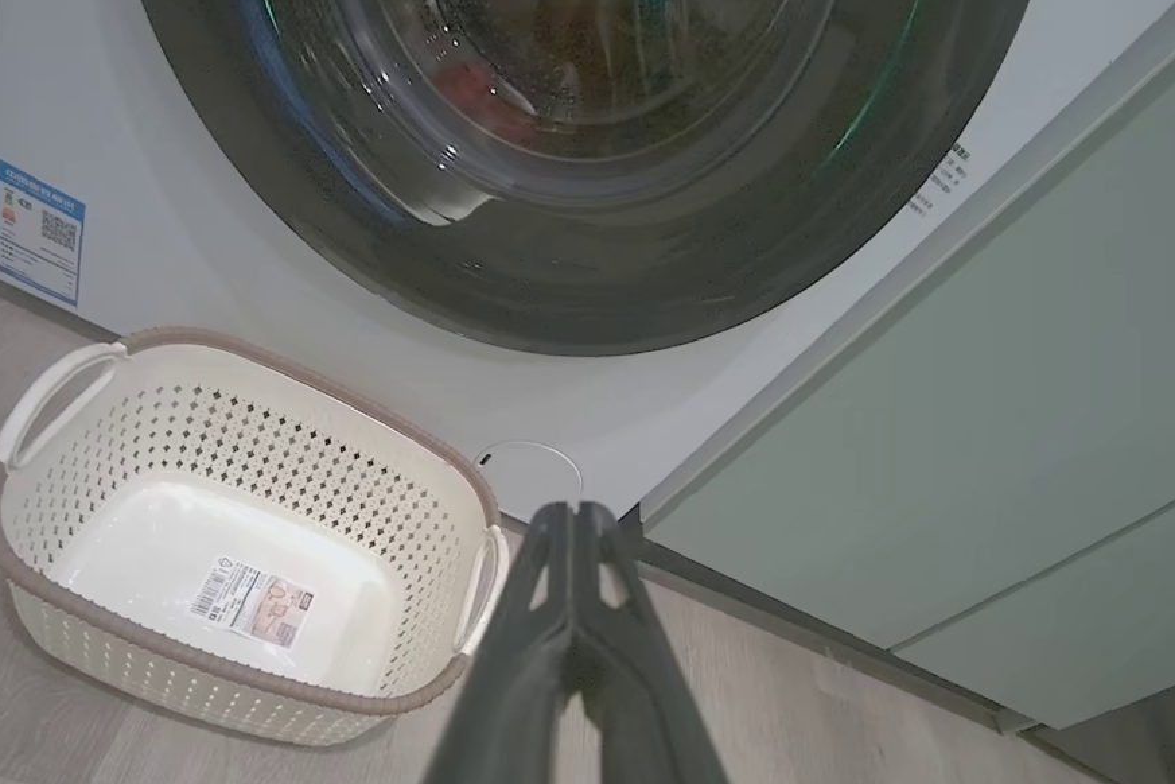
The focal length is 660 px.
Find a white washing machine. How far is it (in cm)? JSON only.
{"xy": [537, 194], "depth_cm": 46.5}
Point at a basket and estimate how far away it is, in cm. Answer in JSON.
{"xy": [245, 544], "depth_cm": 55.1}
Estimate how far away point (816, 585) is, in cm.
77.4
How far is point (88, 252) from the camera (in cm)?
52.2
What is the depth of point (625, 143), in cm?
45.2
